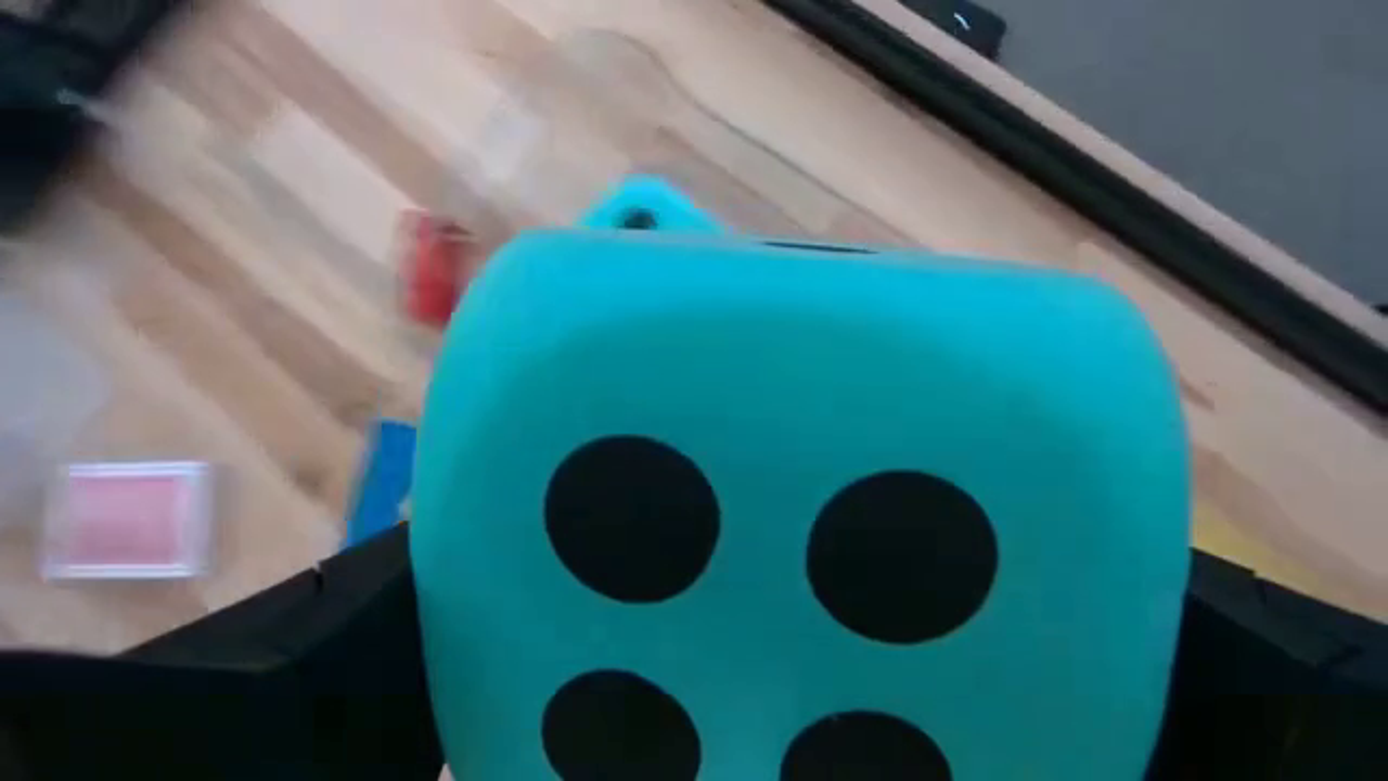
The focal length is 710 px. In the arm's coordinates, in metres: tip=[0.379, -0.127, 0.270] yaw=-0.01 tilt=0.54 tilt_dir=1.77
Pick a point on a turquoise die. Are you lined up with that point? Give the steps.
Turquoise die: pixel (788, 372)
Where the gripper would land: (763, 514)
Gap right in the image ≈ 0.004 m
Gap up in the image ≈ 0.013 m
Image right, in the arm's axes = (cos(yaw), sin(yaw)) = (cos(-0.01), sin(-0.01)) = (1.000, -0.010)
Image up, in the arm's axes = (-sin(yaw), cos(yaw)) = (0.010, 1.000)
Move = gap right × image right + gap up × image up = 0.004 × (1.000, -0.010) + 0.013 × (0.010, 1.000) = (0.004, 0.013) m
Goal = tip + move = (0.379, -0.127) + (0.004, 0.013) = (0.383, -0.114) m
Length of the move = √(0.004² + 0.013²) = 0.014 m
Lined up (within 0.02 m)? 0.014 < 0.02, so yes
